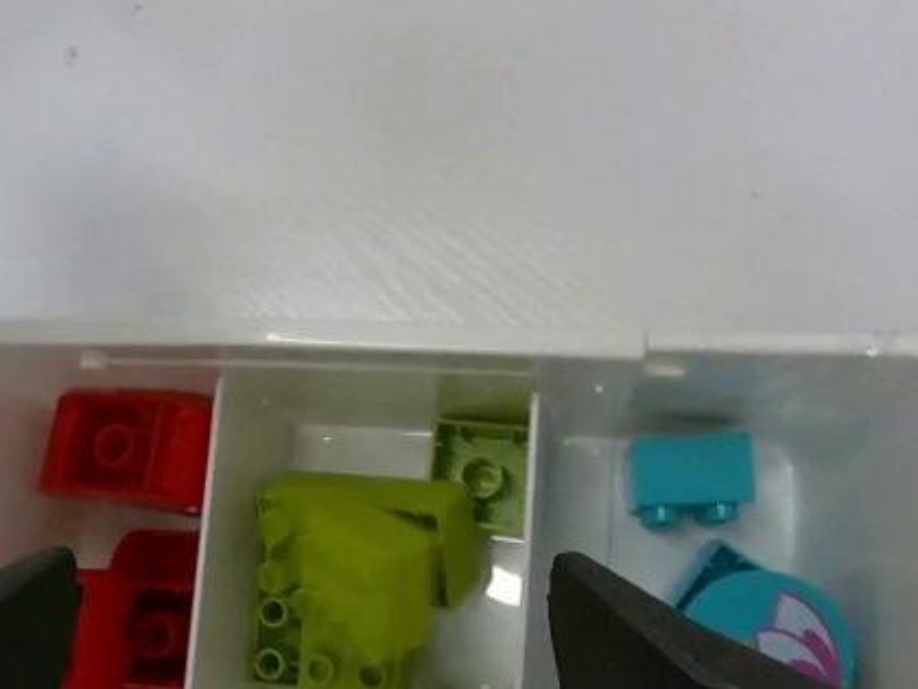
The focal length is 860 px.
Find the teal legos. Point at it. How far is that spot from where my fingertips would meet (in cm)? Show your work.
Where the fingertips would meet: at (309, 570), depth: about 14.9 cm
Teal legos: at (691, 480), depth: about 23.3 cm
Forward = object depth - fingertip depth = 23.3 - 14.9 = 8.4 cm
Right of the fingertips: about 10.1 cm
Down from the fingertips: about -1.3 cm
Straight-line distance = sqrt(forward^2 + right^2 + down^2) = sqrt(8.4^2 + 10.1^2 + (-1.3)^2) = 13.2 cm
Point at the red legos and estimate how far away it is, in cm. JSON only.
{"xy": [123, 445], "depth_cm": 26.9}
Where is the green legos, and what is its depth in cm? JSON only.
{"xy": [357, 576], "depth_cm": 23.2}
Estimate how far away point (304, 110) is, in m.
0.31
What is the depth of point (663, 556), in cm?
26.0
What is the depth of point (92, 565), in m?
0.31
